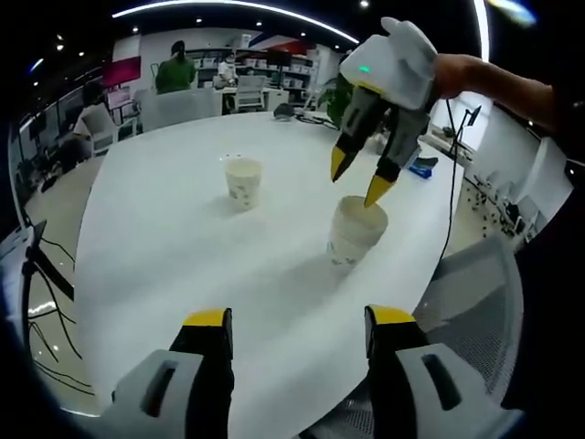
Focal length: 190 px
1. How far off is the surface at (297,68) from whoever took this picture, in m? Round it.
4.00 meters.
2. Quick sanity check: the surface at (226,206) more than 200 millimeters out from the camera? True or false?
True.
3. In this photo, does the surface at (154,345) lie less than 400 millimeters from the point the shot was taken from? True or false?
True.
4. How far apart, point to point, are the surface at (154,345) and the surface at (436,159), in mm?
1052 millimeters.
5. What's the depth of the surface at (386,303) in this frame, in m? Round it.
0.28 meters.
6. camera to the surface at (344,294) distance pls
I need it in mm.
282 millimeters.
